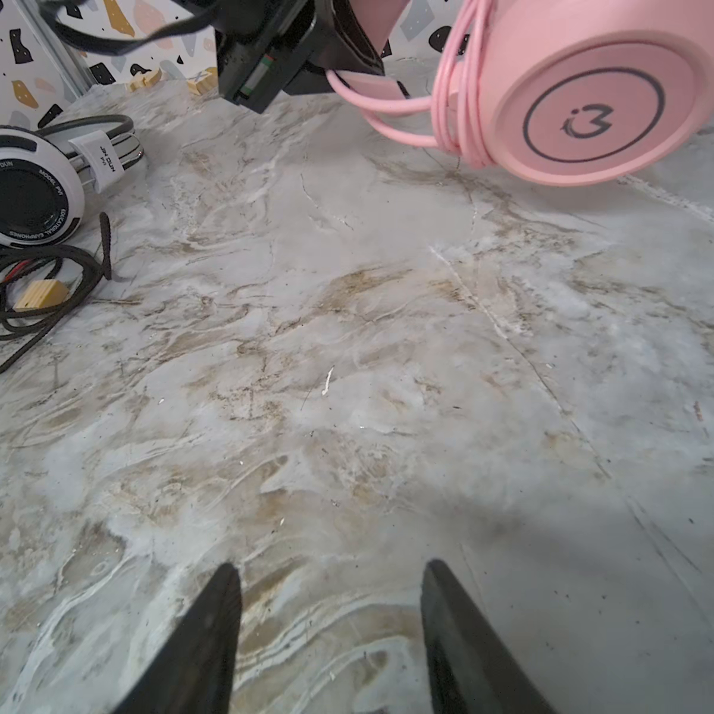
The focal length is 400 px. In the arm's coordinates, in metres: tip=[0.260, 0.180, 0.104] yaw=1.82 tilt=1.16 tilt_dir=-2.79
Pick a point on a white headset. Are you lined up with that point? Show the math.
White headset: at (9, 177)
Where the gripper would land if lowered vertically: (380, 630)
Offset right in the image ≈ -0.279 m
Offset up in the image ≈ 0.307 m
Image right, in the arm's axes = (cos(yaw), sin(yaw)) = (cos(1.82), sin(1.82)) = (-0.247, 0.969)
Image up, in the arm's axes = (-sin(yaw), cos(yaw)) = (-0.969, -0.247)
Move = offset right × image right + offset up × image up = -0.279 × (-0.247, 0.969) + 0.307 × (-0.969, -0.247) = (-0.229, -0.346) m
New position = tip + move = (0.260, 0.180) + (-0.229, -0.346) = (0.031, -0.166) m
Distance to move = √((-0.229)² + (-0.346)²) = 0.415 m
Lined up (within 0.02 m)? 0.415 ≥ 0.02, so no
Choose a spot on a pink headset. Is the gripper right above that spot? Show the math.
Pink headset: at (584, 85)
Where the gripper would land if lowered vertically: (380, 630)
Offset right in the image ≈ 0.116 m
Offset up in the image ≈ 0.168 m
Image right, in the arm's axes = (cos(yaw), sin(yaw)) = (cos(1.82), sin(1.82)) = (-0.247, 0.969)
Image up, in the arm's axes = (-sin(yaw), cos(yaw)) = (-0.969, -0.247)
Move = offset right × image right + offset up × image up = 0.116 × (-0.247, 0.969) + 0.168 × (-0.969, -0.247) = (-0.191, 0.071) m
New position = tip + move = (0.260, 0.180) + (-0.191, 0.071) = (0.069, 0.251) m
Distance to move = √((-0.191)² + 0.071²) = 0.204 m
Lined up (within 0.02 m)? 0.204 ≥ 0.02, so no
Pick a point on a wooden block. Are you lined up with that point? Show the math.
Wooden block: at (44, 293)
Where the gripper would land if lowered vertically: (380, 630)
Offset right in the image ≈ -0.258 m
Offset up in the image ≈ 0.229 m
Image right, in the arm's axes = (cos(yaw), sin(yaw)) = (cos(1.82), sin(1.82)) = (-0.247, 0.969)
Image up, in the arm's axes = (-sin(yaw), cos(yaw)) = (-0.969, -0.247)
Move = offset right × image right + offset up × image up = -0.258 × (-0.247, 0.969) + 0.229 × (-0.969, -0.247) = (-0.158, -0.307) m
New position = tip + move = (0.260, 0.180) + (-0.158, -0.307) = (0.102, -0.127) m
Distance to move = √((-0.158)² + (-0.307)²) = 0.345 m
Lined up (within 0.02 m)? 0.345 ≥ 0.02, so no
